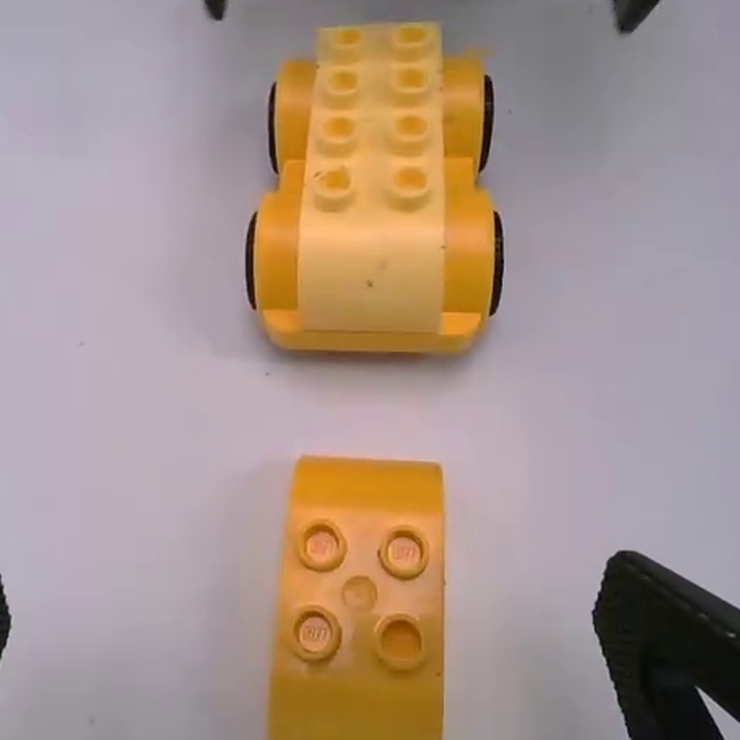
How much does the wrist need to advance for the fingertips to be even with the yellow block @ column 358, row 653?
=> ~0.6 centimeters
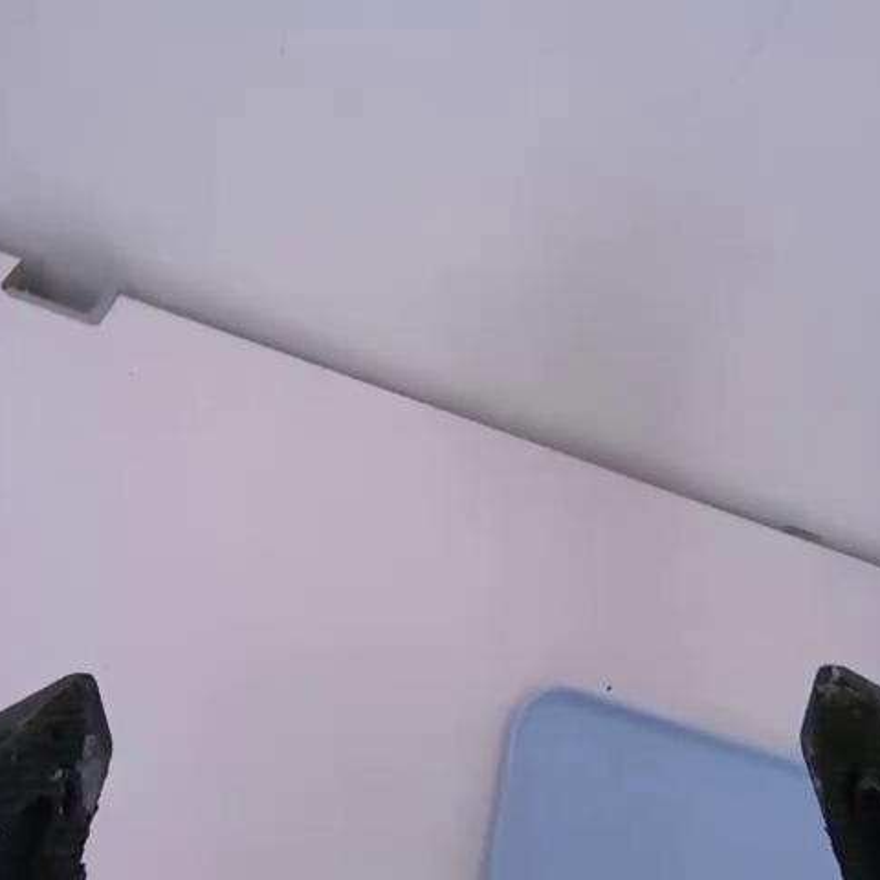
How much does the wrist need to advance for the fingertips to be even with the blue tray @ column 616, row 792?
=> ~20.9 centimeters
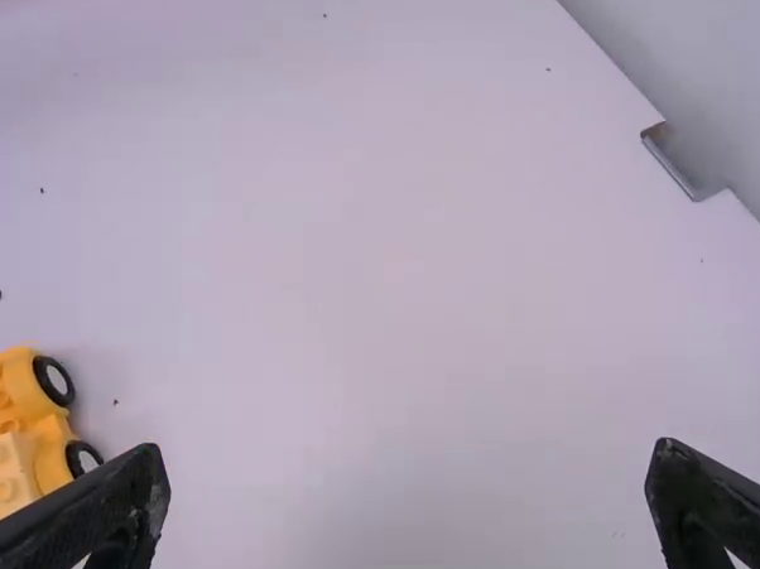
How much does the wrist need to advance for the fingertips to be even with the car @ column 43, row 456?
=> ~9.2 centimeters
